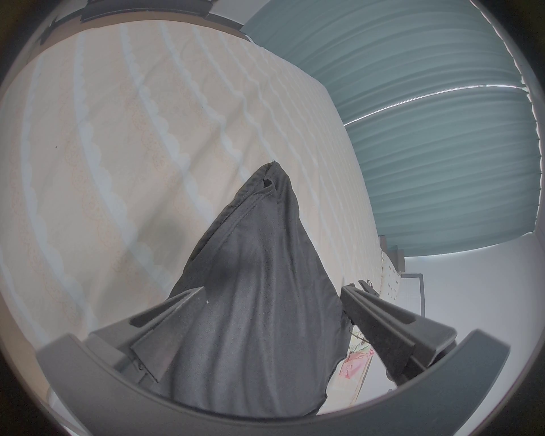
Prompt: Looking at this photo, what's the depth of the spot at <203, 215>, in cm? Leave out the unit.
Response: 14.8

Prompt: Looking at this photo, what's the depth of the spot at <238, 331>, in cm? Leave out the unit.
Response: 14.8

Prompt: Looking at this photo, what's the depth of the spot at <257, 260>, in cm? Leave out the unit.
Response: 18.2

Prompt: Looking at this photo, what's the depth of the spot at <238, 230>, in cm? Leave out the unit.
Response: 16.9

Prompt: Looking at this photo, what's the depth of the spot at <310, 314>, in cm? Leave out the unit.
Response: 25.4

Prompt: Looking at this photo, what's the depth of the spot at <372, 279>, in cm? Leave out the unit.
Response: 77.9

